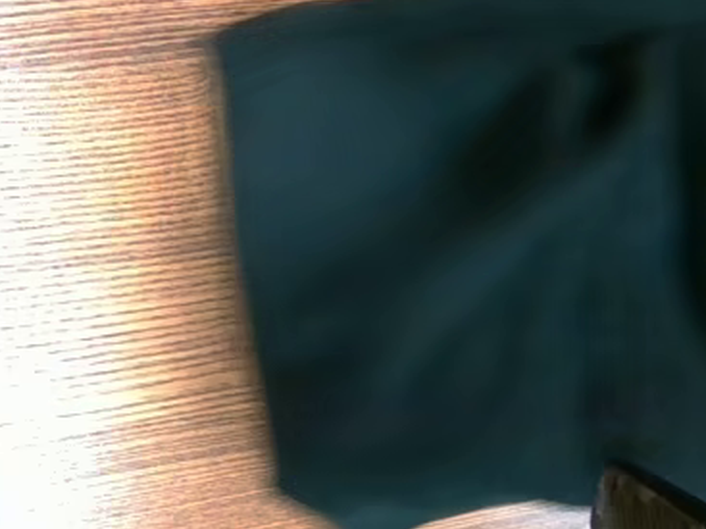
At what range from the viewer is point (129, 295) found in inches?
6.69

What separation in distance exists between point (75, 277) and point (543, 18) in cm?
15.0

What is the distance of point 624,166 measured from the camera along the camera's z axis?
20.8 cm

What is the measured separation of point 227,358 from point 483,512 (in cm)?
11.8

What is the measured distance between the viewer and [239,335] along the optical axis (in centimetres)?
18.4

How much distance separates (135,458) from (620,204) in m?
0.175

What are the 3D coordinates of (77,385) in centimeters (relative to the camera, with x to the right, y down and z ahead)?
(-7.9, 3.5, 17.3)

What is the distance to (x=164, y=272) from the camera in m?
0.171

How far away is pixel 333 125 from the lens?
174 millimetres

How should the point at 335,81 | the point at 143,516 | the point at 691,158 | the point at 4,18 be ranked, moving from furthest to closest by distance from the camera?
1. the point at 691,158
2. the point at 143,516
3. the point at 335,81
4. the point at 4,18

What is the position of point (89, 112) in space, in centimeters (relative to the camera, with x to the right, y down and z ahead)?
(-6.7, -3.9, 15.3)

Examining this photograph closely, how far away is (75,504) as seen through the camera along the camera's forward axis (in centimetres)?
18.4

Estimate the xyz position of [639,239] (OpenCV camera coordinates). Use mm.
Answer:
(96, -8, 219)

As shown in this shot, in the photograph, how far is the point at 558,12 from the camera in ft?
0.605

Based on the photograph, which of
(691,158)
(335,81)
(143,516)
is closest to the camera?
(335,81)

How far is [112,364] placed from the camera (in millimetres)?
175

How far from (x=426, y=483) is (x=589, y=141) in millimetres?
127

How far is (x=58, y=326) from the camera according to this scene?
16.6 centimetres

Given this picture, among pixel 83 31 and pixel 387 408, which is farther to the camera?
pixel 387 408

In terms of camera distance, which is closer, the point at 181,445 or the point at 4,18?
the point at 4,18

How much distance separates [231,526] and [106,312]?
0.283 feet

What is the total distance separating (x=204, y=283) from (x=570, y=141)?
4.70 inches

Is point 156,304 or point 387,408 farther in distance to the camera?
point 387,408
